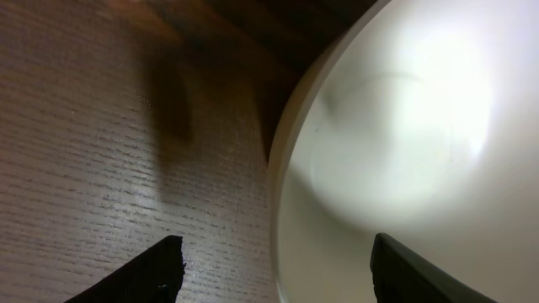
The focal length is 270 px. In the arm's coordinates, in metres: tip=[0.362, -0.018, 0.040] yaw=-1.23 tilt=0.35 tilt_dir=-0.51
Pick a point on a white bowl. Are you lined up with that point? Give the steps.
White bowl: pixel (405, 148)
Where the gripper would land: (243, 194)
Gap right in the picture ~ 0.097 m
Gap up in the picture ~ 0.021 m
Picture right, in the arm's axes = (cos(yaw), sin(yaw)) = (cos(-1.23), sin(-1.23)) = (0.334, -0.942)
Picture up, in the arm's axes = (-sin(yaw), cos(yaw)) = (0.942, 0.334)
Move = gap right * picture right + gap up * picture up = 0.097 * (0.334, -0.942) + 0.021 * (0.942, 0.334) = (0.052, -0.084) m
Goal = tip + move = (0.362, -0.018) + (0.052, -0.084) = (0.414, -0.102) m
Length of the move = sqrt(0.052**2 + (-0.084)**2) = 0.099 m
Lined up (within 0.02 m)? 0.099 >= 0.02, so no
